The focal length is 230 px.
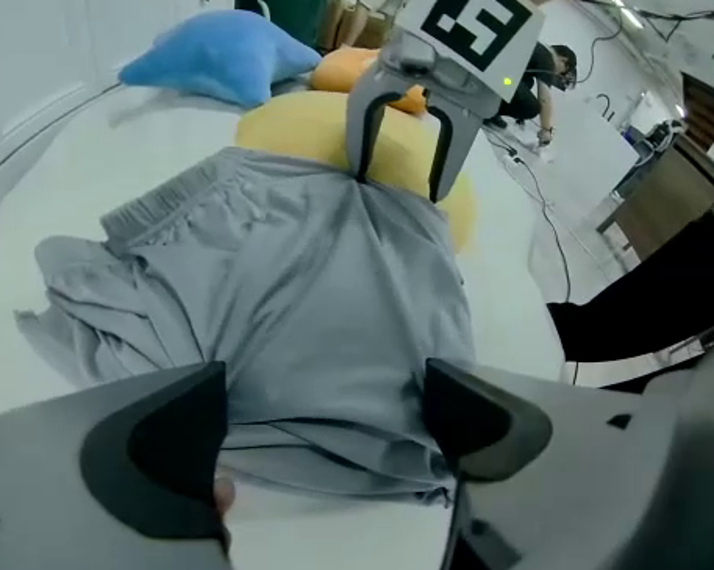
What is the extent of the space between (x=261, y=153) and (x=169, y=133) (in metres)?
0.196

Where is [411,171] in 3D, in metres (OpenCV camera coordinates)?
(0.070, -0.139, 0.267)

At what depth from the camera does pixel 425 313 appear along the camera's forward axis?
122mm

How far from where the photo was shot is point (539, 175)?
3.715ft

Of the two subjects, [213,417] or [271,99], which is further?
[271,99]

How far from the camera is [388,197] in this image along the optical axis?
0.635 feet

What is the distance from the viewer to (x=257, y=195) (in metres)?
0.170

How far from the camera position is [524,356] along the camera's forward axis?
0.207m

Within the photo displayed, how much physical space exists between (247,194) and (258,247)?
0.058 m

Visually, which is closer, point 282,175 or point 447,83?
point 447,83

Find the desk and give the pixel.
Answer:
[77,175]

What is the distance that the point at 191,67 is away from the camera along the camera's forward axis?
8.40 inches

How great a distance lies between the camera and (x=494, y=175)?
377 mm

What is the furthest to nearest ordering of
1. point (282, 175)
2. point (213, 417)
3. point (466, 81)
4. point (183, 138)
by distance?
point (183, 138)
point (282, 175)
point (466, 81)
point (213, 417)

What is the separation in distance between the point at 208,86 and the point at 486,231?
47.4 cm

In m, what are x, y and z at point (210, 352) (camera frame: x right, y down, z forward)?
(-0.086, 0.042, 0.125)

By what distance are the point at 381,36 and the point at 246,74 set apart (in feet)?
7.200

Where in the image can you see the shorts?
(311,283)

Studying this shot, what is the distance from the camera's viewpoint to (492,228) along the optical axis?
0.299m
